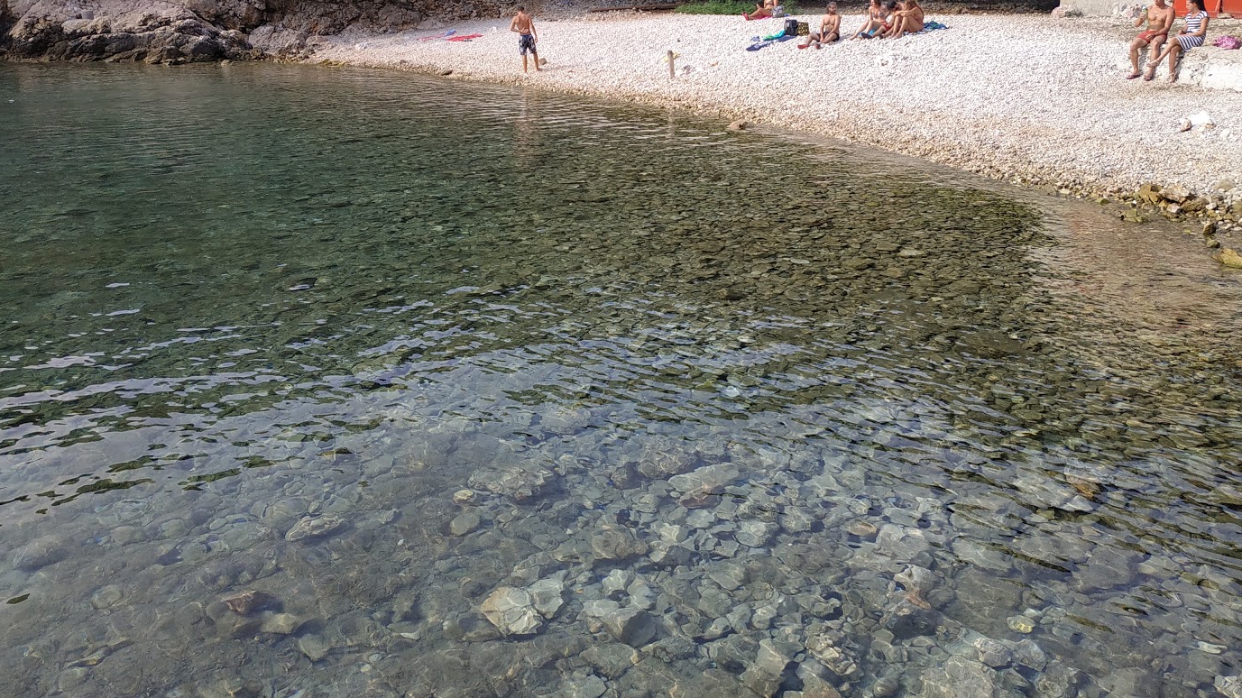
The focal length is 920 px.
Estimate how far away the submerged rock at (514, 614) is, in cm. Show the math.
Edge pixels: (480, 611), (538, 612)
True size ≈ 33.8 cm
Apparent size = sqrt((538 - 480)^2 + (612 - 611)^2) = 58 px
Distance = focal length * true size / apparent size = 920 * 33.8 / 58 = 536.1 cm
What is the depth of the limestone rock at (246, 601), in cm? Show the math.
Edge pixels: (227, 608), (272, 595)
True size ≈ 27.8 cm
Apparent size = sqrt((272 - 227)^2 + (608 - 595)^2) = 47 px
Distance = focal length * true size / apparent size = 920 * 27.8 / 47 = 544.2 cm
